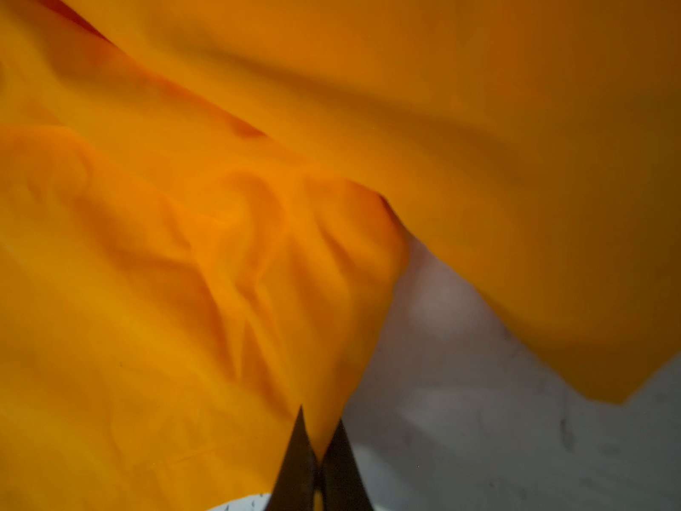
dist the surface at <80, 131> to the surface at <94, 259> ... 4.4 cm.
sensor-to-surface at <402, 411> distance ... 10.1 cm.
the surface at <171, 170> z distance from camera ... 9.4 cm.
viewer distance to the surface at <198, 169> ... 9.2 cm.
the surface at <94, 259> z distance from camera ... 10.5 cm.
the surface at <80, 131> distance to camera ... 9.4 cm.
